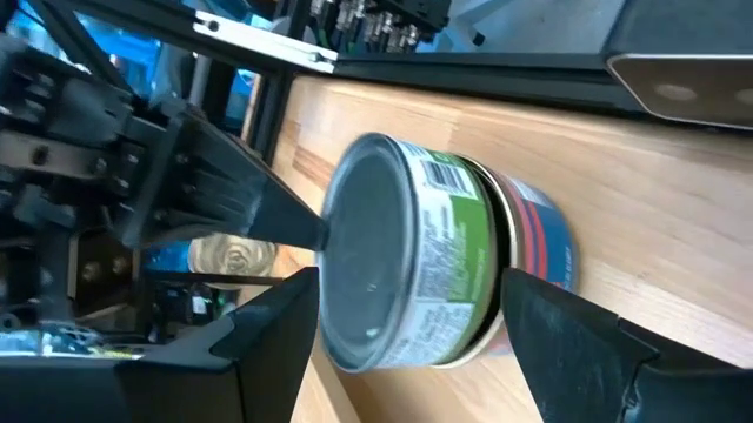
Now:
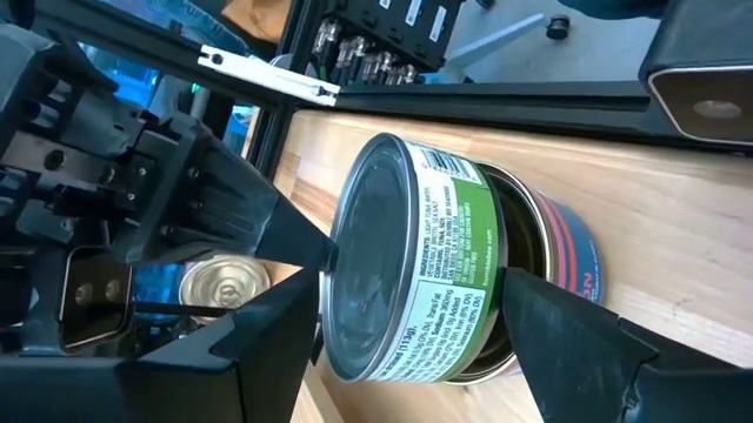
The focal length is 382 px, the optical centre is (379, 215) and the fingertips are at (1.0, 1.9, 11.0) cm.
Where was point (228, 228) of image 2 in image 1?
[221, 210]
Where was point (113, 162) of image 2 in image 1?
[102, 152]
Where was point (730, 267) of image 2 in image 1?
[690, 243]
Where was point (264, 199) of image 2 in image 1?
[253, 181]
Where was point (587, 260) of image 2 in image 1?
[557, 239]
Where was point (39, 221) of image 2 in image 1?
[41, 205]
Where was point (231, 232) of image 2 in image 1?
[223, 213]
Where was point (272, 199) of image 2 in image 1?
[261, 181]
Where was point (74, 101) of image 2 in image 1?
[57, 93]
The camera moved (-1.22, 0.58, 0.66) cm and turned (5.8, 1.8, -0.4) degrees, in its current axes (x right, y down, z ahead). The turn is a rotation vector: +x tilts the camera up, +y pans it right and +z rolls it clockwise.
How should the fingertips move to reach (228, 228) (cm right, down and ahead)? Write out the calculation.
In image 1: (221, 210)
Lens distortion: small
Without the rotation = (221, 210) rotated by (-5.8, -1.8, 0.4) degrees = (206, 248)
Shift in x = 206 − 228 = -22 px
Pixels from centre = 206 − 379 = -173 px
Depth = (focal length × move right − pixels from centre × move ahead) ÷ shift = (382 × (-1.22) − (-173) × 0.66) ÷ (-22) = (-466.04 − (-114.18)) ÷ (-22) = -351.86 ÷ (-22) = 16.0 cm
Right of the camera = (x − centre x) × depth ÷ focal length = (228 − 379) × 16.0 ÷ 382 = -6.3 cm
Down from the camera = (y − centre y) × depth ÷ focal length = (228 − 215) × 16.0 ÷ 382 = 0.5 cm
Offset = (right, down, depth) − fingertips = (-6.3, 0.5, 16.0) − (1.0, 1.9, 11.0) = (-7.3, -1.4, 5.0) cm
Between the fingers? no
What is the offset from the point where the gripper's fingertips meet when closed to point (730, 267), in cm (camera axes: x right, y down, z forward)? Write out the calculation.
In image 1: (690, 243)
Lens distortion: small
Without the rotation = (690, 243) rotated by (-5.8, -1.8, 0.4) degrees = (674, 283)
Shift in x = 674 − 730 = -56 px
Pixels from centre = 674 − 379 = 295 px
Depth = (focal length × move right − pixels from centre × move ahead) ÷ shift = (382 × (-1.22) − 295 × 0.66) ÷ (-56) = (-466.04 − 194.7) ÷ (-56) = -660.74 ÷ (-56) = 11.8 cm
Right of the camera ≈ 11.0 cm
Down from the camera ≈ 1.6 cm
Offset = (right, down, depth) − fingertips = (11.0, 1.6, 11.8) − (1.0, 1.9, 11.0) = (10.0, -0.3, 0.8) cm
Between the fingers? no
